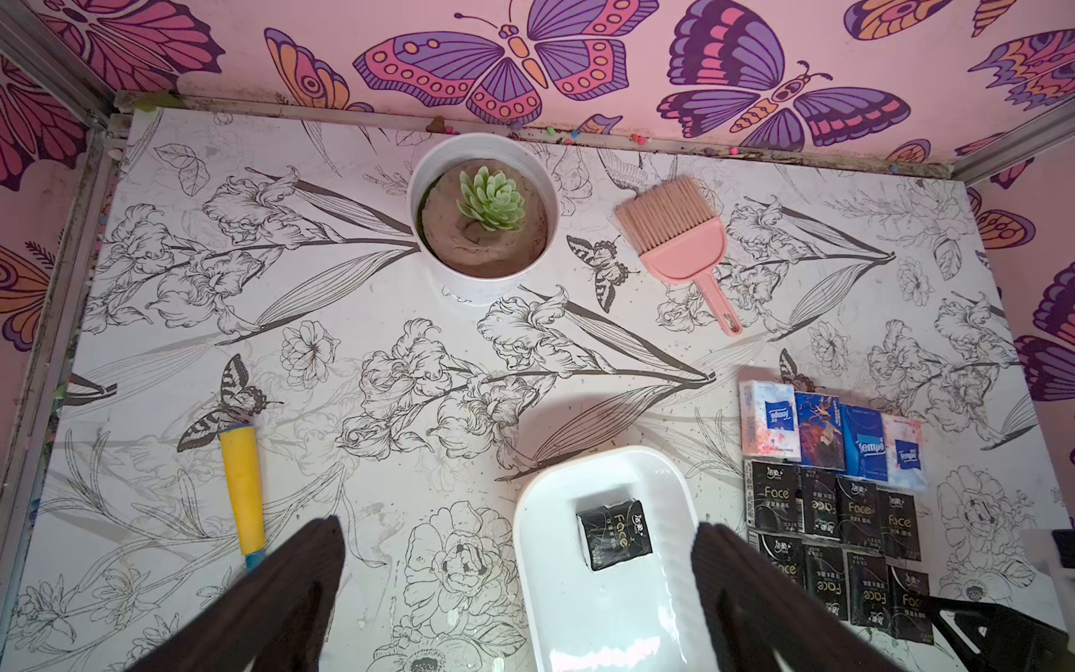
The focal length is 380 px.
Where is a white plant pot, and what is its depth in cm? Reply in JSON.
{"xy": [476, 145], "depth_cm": 33.6}
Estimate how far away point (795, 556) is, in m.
0.381
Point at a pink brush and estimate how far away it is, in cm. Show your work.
Pixel: (673, 229)
Opposite edges: (649, 190), (740, 334)
Apparent size = sqrt((740 - 649)^2 + (334 - 190)^2) = 170 px
True size ≈ 19.7 cm
Distance from the camera = focal length * true size / apparent size = 380 * 19.7 / 170 = 44.0 cm
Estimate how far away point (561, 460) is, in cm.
39.2
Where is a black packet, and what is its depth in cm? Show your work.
Pixel: (613, 526)
Opposite edges: (586, 541), (646, 526)
Apparent size = sqrt((646 - 586)^2 + (541 - 526)^2) = 62 px
True size ≈ 6.1 cm
Distance from the camera = focal length * true size / apparent size = 380 * 6.1 / 62 = 37.4 cm
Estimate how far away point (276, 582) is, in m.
0.071
